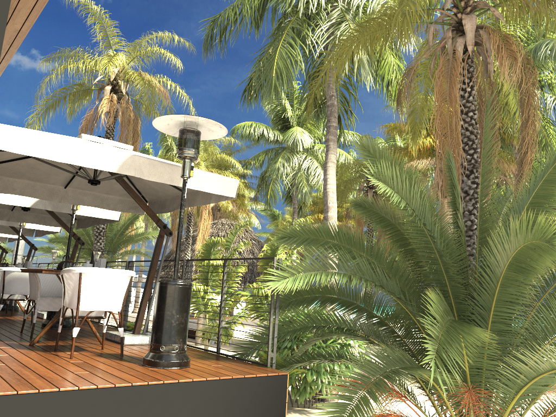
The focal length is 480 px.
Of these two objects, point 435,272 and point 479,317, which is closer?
point 479,317

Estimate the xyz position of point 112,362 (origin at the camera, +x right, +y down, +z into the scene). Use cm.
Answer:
(-139, 138, 406)

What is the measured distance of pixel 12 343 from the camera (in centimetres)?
485

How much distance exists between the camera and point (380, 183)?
4399 mm

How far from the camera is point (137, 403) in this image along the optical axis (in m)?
3.29

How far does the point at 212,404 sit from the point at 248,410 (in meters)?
0.36

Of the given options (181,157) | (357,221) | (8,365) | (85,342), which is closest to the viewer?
(8,365)

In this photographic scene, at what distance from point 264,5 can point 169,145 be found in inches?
1081

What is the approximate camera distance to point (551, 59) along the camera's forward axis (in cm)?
1625

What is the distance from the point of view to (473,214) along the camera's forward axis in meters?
7.69

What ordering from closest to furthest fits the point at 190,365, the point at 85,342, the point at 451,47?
the point at 190,365 < the point at 85,342 < the point at 451,47

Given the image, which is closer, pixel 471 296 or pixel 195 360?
pixel 195 360

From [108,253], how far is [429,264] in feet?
54.8

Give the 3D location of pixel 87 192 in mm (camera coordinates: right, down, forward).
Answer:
(-2628, -94, 6647)

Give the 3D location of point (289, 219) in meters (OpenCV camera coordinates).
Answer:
(0.98, 1.65, 40.27)

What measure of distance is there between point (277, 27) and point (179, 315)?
13817 millimetres

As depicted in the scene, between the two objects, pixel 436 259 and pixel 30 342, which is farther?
pixel 436 259

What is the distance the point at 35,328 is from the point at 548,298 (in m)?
6.15

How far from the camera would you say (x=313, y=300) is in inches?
246

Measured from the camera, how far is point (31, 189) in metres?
6.21

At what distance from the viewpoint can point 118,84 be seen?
60.8 feet

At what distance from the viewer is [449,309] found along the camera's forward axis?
406cm

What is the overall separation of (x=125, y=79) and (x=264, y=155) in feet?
44.3
